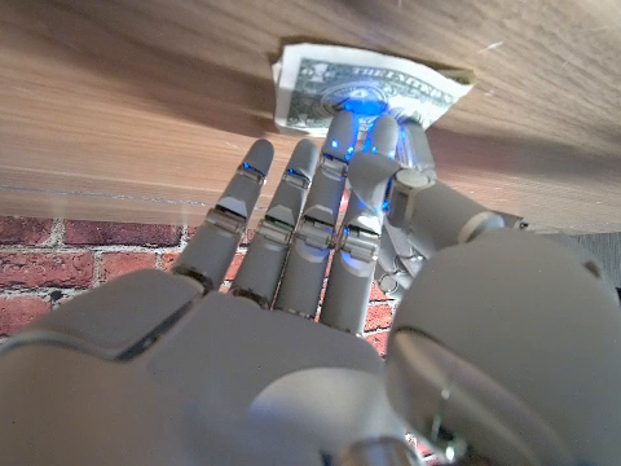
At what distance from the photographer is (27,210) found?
443 millimetres

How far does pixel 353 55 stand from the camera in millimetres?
100

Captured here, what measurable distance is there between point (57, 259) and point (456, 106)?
668 millimetres

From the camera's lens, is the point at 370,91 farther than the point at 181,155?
No

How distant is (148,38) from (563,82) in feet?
0.494

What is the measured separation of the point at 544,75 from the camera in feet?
0.338

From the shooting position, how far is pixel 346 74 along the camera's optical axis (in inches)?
4.35

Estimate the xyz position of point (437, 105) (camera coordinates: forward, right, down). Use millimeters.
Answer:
(125, 57, -52)

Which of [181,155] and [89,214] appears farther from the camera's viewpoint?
[89,214]

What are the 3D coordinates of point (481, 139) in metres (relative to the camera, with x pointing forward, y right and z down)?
(0.155, 0.095, -0.048)

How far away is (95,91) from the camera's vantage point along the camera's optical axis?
0.436 ft

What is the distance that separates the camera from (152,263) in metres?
0.597

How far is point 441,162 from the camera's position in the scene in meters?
0.191

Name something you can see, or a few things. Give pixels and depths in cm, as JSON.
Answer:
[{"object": "dollar bill", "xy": [365, 87], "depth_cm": 11.7}]

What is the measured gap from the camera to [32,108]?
0.494 feet

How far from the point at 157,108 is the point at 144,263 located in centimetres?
52.8

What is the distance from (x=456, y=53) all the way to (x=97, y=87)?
0.143 meters

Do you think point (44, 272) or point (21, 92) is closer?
point (21, 92)
